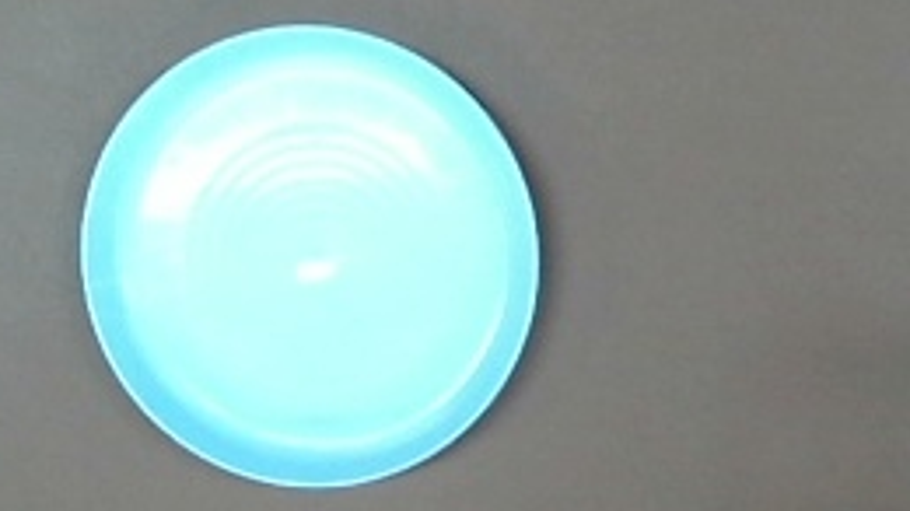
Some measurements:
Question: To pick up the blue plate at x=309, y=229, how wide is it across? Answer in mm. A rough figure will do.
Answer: About 185 millimetres.

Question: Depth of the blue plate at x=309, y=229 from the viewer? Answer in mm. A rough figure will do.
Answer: About 557 millimetres.

